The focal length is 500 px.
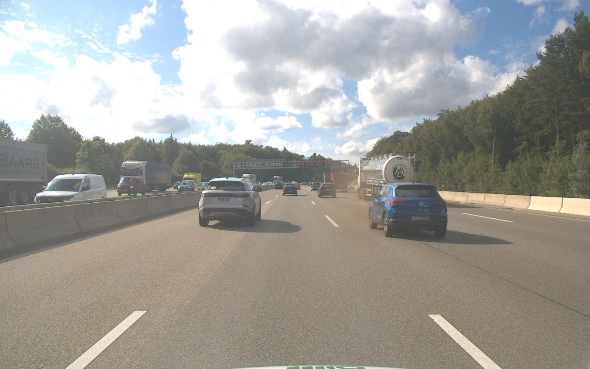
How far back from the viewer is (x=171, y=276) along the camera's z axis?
8.10m

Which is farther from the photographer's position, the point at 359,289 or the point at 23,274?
the point at 23,274

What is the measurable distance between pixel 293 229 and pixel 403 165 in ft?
65.1

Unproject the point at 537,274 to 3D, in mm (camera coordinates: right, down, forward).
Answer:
(4140, 1539, 8642)

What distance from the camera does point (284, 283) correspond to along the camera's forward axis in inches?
299

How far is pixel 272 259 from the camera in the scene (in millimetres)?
9966

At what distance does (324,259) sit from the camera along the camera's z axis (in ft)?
32.9

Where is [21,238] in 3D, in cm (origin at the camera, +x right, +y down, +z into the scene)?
(-633, 123, 1129)

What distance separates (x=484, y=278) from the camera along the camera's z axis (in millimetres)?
8096

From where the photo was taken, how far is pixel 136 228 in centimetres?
1630

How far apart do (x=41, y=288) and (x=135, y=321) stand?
2575 millimetres

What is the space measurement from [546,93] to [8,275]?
68.1 meters

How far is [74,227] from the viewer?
46.2 feet

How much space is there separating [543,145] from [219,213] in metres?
76.2

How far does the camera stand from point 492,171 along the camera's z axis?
7658 cm

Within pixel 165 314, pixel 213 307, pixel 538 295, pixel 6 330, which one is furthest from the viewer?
pixel 538 295

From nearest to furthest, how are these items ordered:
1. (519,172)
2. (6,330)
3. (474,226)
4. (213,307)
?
(6,330) < (213,307) < (474,226) < (519,172)

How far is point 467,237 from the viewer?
14591 millimetres

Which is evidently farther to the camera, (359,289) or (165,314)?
(359,289)

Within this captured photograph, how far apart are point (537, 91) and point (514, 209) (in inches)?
1766

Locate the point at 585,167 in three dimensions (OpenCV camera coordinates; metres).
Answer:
(28.18, -1.30, 48.94)

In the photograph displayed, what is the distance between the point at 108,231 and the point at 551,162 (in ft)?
182
